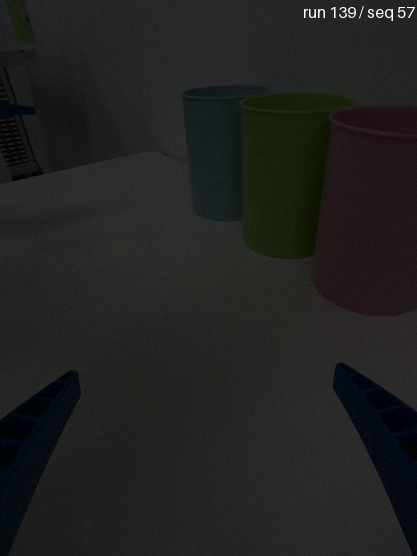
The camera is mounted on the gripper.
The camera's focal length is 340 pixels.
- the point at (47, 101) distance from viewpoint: 2.044 m
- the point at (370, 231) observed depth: 0.378 m
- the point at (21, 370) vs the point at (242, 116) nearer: the point at (21, 370)
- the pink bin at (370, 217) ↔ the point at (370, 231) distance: 0.017 m
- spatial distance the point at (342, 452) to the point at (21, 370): 0.347 m
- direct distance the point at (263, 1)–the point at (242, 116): 0.274 m
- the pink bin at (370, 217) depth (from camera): 0.370 m
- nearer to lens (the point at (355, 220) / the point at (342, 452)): the point at (342, 452)
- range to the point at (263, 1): 0.586 m
